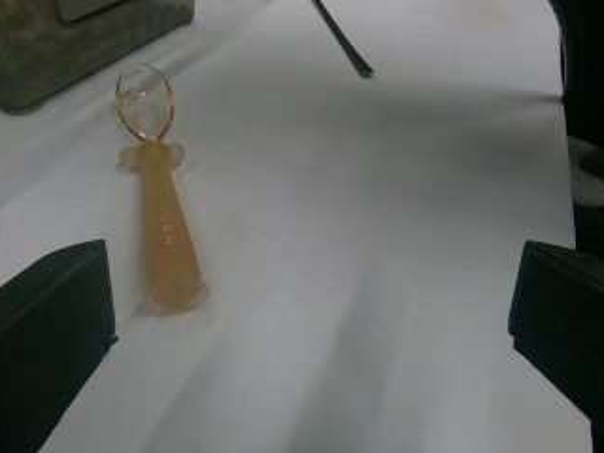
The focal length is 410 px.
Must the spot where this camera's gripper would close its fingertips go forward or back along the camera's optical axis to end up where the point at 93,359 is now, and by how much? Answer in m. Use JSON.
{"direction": "back", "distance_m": 0.042}

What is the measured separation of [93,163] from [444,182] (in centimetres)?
17.4

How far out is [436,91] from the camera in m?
0.284

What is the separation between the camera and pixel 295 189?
193mm

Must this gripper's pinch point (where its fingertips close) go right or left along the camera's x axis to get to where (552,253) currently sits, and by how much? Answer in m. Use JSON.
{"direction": "right", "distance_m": 0.045}

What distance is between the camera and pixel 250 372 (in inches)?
5.25

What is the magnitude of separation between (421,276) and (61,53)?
0.196 meters

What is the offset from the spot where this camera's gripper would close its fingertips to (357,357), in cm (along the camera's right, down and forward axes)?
(1.8, 3.9, 3.2)

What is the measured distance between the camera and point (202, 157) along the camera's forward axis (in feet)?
0.636

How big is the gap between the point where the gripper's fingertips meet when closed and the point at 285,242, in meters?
0.059

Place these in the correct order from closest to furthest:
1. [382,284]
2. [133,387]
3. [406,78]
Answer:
[133,387]
[382,284]
[406,78]

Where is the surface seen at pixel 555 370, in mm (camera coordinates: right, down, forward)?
(46, 26, 77)

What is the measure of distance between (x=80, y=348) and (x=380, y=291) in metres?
0.120

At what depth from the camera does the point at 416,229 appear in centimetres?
19.4

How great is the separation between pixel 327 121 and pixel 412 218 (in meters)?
0.076

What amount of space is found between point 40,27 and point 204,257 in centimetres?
12.8

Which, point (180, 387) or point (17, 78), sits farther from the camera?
point (17, 78)

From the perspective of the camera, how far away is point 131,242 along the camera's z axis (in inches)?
6.10

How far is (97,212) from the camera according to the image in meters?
0.160

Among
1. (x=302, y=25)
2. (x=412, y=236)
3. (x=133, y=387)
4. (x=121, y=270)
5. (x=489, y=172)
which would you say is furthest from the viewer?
(x=302, y=25)

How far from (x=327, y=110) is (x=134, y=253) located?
0.468 ft

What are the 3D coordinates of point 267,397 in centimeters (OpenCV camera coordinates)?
(-1.1, 5.4, 12.9)

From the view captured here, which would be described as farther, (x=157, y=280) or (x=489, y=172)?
(x=489, y=172)

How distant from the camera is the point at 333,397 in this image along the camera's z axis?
0.134 m

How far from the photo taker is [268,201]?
185 millimetres

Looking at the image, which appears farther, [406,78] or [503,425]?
[406,78]

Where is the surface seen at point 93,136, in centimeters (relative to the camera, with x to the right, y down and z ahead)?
(-9.8, -4.2, 18.6)
